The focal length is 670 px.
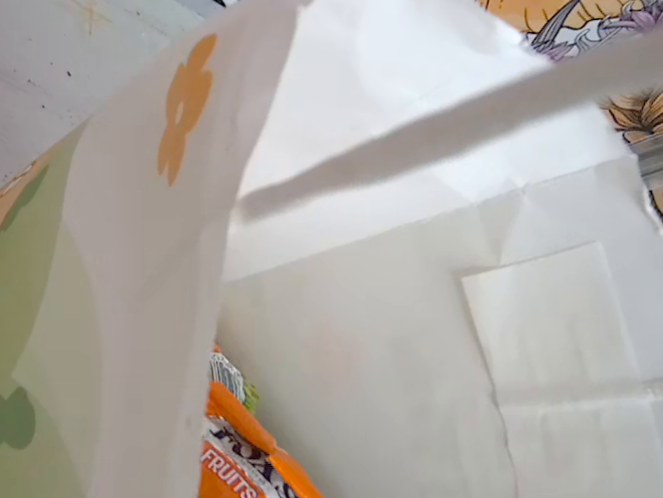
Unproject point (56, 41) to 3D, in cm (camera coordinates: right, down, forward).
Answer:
(-17.3, -12.4, 39.8)

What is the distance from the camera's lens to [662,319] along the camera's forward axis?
0.677 feet

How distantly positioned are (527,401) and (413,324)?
39 mm

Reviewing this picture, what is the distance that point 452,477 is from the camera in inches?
9.13

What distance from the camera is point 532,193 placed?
0.689 ft

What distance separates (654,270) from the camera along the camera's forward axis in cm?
20.6

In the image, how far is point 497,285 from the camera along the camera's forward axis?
0.22 metres

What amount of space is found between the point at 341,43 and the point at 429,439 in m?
0.14

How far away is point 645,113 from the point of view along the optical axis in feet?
2.65

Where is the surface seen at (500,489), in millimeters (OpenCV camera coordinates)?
(48, 69, 225)

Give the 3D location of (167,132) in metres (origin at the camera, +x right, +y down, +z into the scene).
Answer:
(-0.029, -0.019, 0.114)

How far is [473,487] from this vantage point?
0.23 meters

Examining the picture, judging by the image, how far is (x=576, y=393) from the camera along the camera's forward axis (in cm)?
21.5

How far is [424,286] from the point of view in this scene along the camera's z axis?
0.760ft
